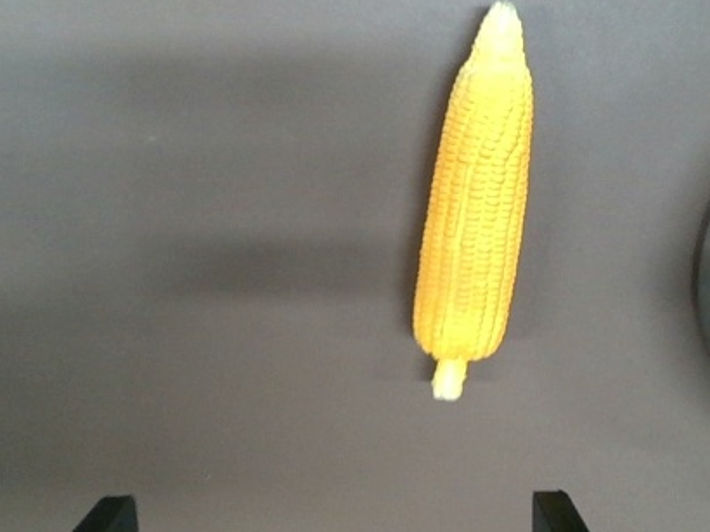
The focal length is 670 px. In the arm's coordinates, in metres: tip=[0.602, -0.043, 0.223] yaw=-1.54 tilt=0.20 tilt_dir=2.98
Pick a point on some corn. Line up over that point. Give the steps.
Corn: pixel (478, 182)
Spot straight below the gripper: (372, 246)
Offset right in the image ≈ 0.052 m
Offset up in the image ≈ 0.044 m
Image right, in the arm's axes = (cos(yaw), sin(yaw)) = (cos(-1.54), sin(-1.54)) = (0.031, -1.000)
Image up, in the arm's axes = (-sin(yaw), cos(yaw)) = (1.000, 0.031)
Move = offset right × image right + offset up × image up = 0.052 × (0.031, -1.000) + 0.044 × (1.000, 0.031) = (0.046, -0.051) m
Goal = tip + move = (0.602, -0.043) + (0.046, -0.051) = (0.648, -0.094) m
Distance to move = √(0.046² + (-0.051)²) = 0.069 m
Lined up to begin with (within 0.02 m)? 0.069 ≥ 0.02, so no
